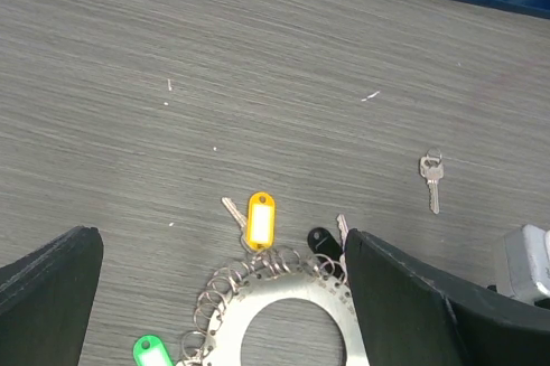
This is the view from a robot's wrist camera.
Suppose the yellow key tag near (x=260, y=219) and the loose silver key near (x=431, y=179) switched positions. On which side of the yellow key tag near (x=260, y=219) would the loose silver key near (x=431, y=179) then be, right or left?
Answer:
left
Which direction should a lid resting on the loose silver key near (x=431, y=179) be shifted in the image to cover the yellow key tag near (x=260, y=219) instead, right or left?
Answer:
left
